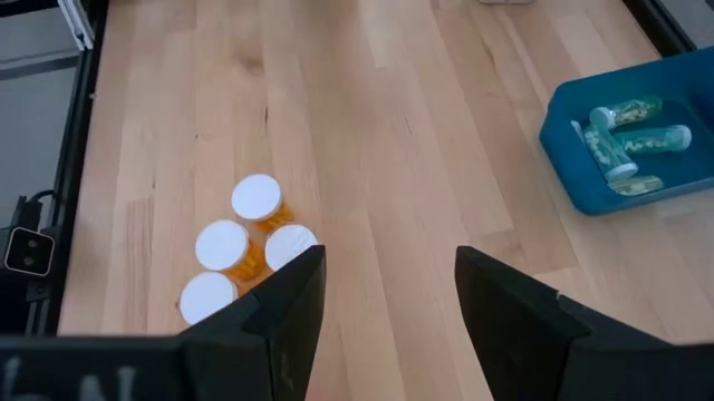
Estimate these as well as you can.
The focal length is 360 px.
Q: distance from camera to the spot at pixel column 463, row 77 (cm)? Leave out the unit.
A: 44.6
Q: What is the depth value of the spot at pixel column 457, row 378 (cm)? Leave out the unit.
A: 31.1
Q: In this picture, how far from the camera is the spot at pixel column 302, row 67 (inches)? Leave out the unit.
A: 18.6
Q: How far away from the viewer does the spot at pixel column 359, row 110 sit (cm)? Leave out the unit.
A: 43.7
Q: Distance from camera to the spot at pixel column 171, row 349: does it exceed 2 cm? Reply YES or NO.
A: YES
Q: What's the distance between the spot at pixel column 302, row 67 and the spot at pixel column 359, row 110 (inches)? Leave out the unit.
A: 4.1
